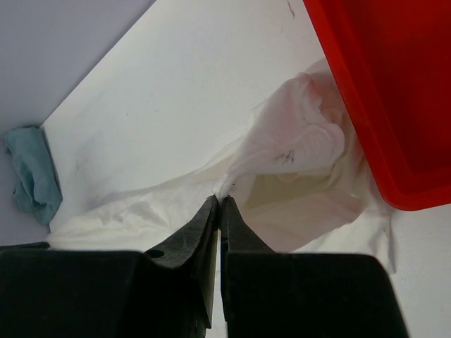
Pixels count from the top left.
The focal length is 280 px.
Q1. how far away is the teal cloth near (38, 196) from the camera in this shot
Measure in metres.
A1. About 0.744 metres.

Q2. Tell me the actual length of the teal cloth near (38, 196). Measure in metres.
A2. About 0.285 metres.

